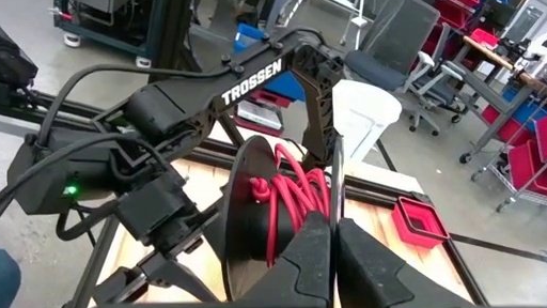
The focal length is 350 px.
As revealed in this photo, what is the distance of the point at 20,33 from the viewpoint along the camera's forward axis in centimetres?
230.0

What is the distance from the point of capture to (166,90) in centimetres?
36.7

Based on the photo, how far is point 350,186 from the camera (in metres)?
0.868

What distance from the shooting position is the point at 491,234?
2.529 metres

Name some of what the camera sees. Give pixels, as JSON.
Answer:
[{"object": "disc", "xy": [247, 217]}]

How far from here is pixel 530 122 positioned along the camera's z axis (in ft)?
9.792

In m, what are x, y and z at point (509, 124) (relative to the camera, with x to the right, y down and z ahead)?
(2.289, -0.289, 3.186)

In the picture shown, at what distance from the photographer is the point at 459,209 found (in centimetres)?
266.0

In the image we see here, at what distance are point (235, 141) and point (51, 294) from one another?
914mm

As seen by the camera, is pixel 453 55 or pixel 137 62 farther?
pixel 453 55

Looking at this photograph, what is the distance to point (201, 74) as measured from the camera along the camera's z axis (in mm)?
388

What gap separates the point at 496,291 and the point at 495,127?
1.843 metres

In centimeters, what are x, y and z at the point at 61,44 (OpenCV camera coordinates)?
(-136.5, -70.5, 236.3)

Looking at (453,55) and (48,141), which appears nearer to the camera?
(48,141)

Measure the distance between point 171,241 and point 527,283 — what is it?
2725 mm

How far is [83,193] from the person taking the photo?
312 mm

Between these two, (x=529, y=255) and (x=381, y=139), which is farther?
(x=381, y=139)

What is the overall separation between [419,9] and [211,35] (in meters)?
1.711
